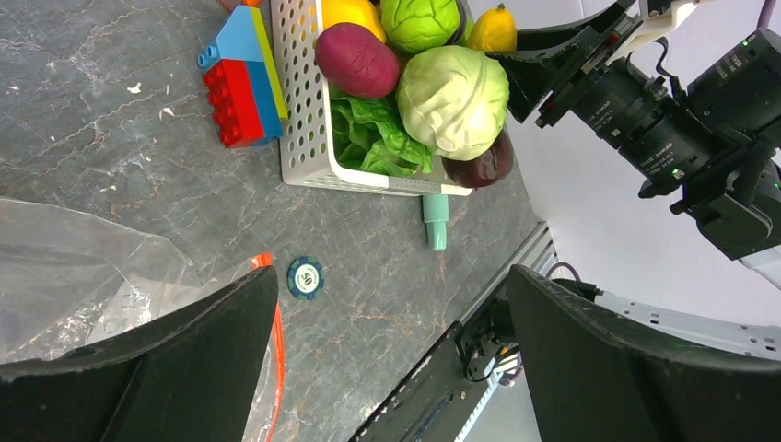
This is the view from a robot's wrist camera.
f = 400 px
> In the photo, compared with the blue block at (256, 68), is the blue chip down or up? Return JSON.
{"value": "down"}
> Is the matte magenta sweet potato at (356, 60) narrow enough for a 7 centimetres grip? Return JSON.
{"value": true}
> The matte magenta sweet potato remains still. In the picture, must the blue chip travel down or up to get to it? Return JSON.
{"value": "up"}
